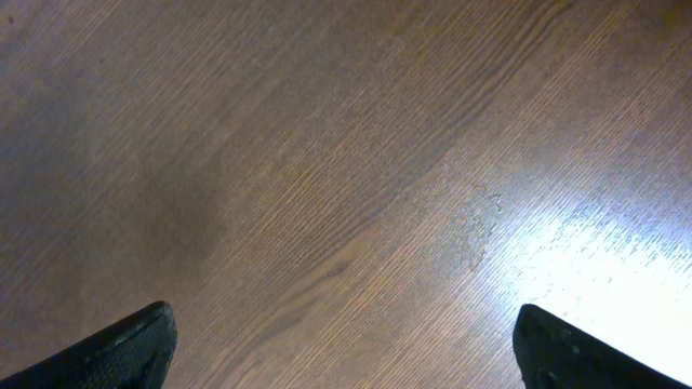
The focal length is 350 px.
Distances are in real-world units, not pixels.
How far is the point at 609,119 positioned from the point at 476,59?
112 mm

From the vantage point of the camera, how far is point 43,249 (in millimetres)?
271

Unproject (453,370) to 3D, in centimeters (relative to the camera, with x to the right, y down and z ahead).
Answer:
(8.2, 13.1, 25.9)

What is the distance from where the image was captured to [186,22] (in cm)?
28.1

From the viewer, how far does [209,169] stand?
272 mm

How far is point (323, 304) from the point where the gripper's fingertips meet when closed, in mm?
176

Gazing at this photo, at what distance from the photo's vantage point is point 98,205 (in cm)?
27.2

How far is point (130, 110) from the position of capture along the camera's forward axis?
27.7 centimetres

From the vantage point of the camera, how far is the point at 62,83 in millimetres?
280

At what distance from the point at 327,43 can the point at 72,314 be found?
28.8cm

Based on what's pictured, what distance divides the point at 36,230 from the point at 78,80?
0.123m

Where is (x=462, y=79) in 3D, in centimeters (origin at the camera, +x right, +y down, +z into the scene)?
(9.3, -8.9, 27.3)

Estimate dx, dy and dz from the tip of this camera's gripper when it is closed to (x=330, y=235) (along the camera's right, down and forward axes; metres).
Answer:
(-0.009, -0.003, 0.172)

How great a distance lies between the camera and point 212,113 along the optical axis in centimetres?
27.5

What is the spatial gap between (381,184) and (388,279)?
7.2 centimetres

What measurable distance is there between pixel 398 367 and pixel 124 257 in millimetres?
224

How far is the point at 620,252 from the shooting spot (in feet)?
0.860

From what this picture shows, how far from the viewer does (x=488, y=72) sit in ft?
0.894

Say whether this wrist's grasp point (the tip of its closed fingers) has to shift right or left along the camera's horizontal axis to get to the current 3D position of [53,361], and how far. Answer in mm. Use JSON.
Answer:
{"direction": "left", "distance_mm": 51}

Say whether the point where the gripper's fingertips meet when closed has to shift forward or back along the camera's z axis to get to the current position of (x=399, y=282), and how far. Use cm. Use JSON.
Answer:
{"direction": "forward", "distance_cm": 16.9}

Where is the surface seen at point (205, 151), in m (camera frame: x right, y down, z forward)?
(-0.107, -0.032, 0.273)

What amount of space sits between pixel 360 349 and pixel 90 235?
22.6 centimetres
